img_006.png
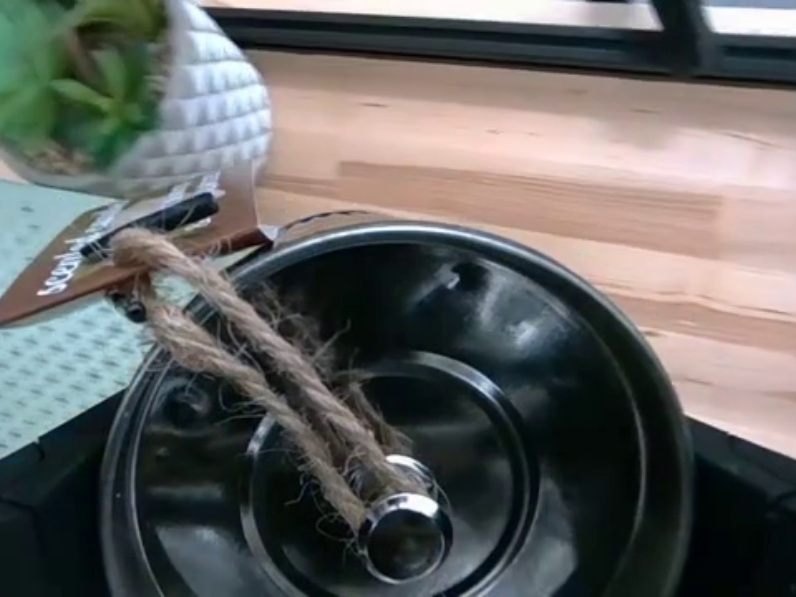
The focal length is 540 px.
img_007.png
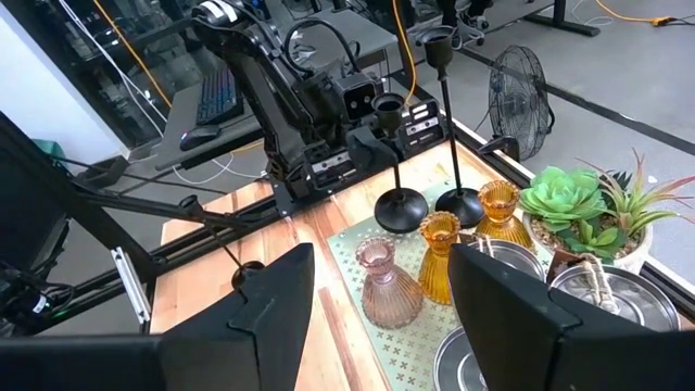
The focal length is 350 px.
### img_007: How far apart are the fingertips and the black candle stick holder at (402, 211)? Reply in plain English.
34.5 centimetres in a straight line.

